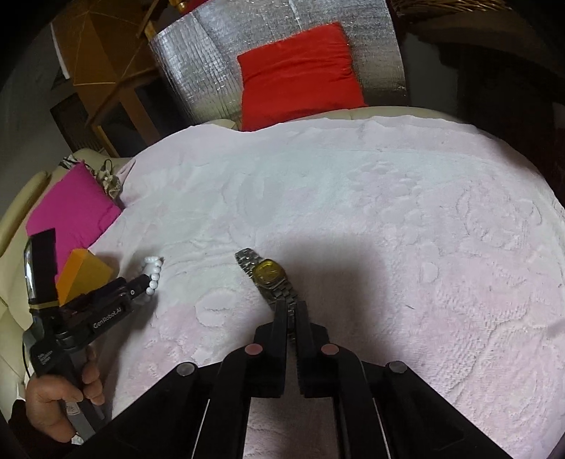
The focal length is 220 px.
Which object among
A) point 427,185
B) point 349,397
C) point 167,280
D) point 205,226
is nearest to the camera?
point 349,397

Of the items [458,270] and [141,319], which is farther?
[141,319]

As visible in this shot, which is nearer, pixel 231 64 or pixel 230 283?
pixel 230 283

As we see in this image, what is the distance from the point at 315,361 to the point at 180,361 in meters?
0.142

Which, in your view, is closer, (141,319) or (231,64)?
(141,319)

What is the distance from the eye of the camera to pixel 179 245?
25.9 cm

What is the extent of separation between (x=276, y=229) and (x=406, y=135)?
0.813 ft

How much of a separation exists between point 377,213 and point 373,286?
0.074 meters

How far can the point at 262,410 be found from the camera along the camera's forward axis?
10.6cm

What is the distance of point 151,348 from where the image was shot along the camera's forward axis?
6.51 inches

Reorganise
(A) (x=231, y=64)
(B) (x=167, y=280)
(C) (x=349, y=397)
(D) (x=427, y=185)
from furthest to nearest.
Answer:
(A) (x=231, y=64)
(B) (x=167, y=280)
(D) (x=427, y=185)
(C) (x=349, y=397)

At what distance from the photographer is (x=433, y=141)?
0.244 metres

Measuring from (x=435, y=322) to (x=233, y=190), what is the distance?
28.9cm

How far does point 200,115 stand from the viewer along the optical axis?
3.058 feet

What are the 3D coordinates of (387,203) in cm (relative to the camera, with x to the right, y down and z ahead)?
(10.1, -2.6, 19.4)

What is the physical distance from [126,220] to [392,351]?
59.0 cm

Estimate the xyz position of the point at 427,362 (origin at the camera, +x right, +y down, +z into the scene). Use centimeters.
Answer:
(9.0, 8.0, 9.5)

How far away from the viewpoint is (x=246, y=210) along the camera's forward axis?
0.261 meters

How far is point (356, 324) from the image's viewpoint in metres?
0.132

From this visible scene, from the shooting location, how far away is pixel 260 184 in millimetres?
293

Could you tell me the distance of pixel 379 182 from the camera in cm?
21.8

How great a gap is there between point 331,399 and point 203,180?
1.291ft

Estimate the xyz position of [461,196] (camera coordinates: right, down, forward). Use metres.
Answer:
(0.181, -0.039, 0.167)
